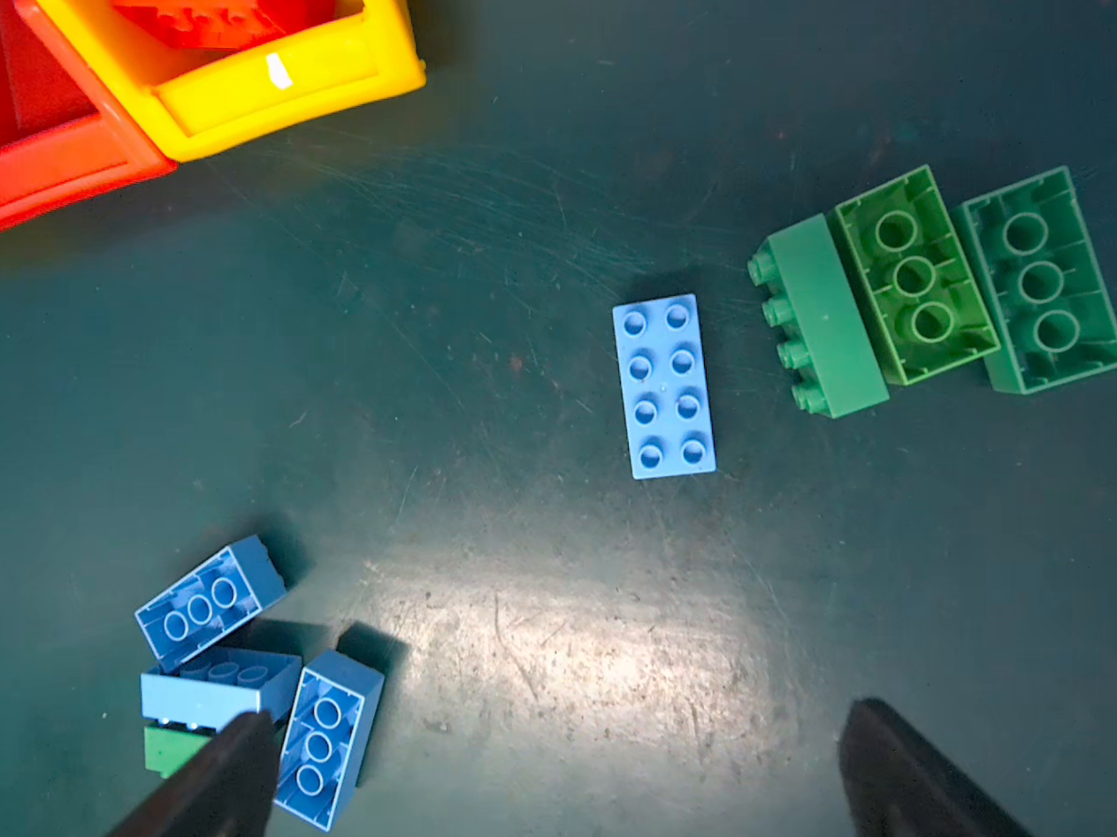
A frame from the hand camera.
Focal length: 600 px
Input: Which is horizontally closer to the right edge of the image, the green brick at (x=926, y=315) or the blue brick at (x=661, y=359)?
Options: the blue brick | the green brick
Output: the green brick
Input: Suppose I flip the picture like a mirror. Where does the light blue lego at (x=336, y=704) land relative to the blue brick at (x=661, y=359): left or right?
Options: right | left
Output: right
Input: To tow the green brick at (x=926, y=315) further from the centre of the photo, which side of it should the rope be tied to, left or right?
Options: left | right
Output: right
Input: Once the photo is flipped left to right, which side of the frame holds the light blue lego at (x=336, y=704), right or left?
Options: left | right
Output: right
